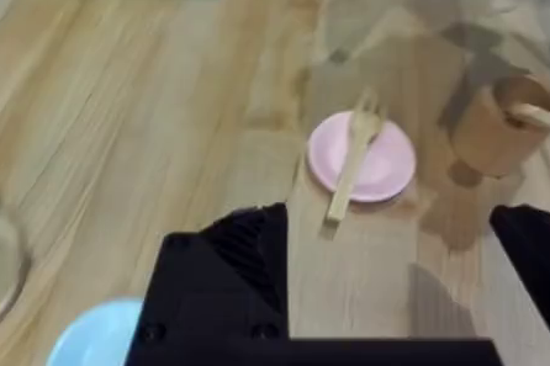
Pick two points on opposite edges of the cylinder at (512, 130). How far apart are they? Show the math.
Actual span: about 5.6 cm
Edge pixels: (476, 95), (534, 150)
Span in the image = sqrt((534 - 476)^2 + (150 - 95)^2) = 80 px
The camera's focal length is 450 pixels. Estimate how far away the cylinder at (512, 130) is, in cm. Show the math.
Distance = focal length * actual span / span in the image = 450 * 5.6 / 80 = 31.5 cm
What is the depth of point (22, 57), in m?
0.371
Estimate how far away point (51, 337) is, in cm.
26.6
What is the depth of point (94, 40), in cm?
38.7
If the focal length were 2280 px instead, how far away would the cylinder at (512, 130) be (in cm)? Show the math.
Distance = focal length * actual span / span in the image = 2280 * 5.6 / 80 = 159.6 cm
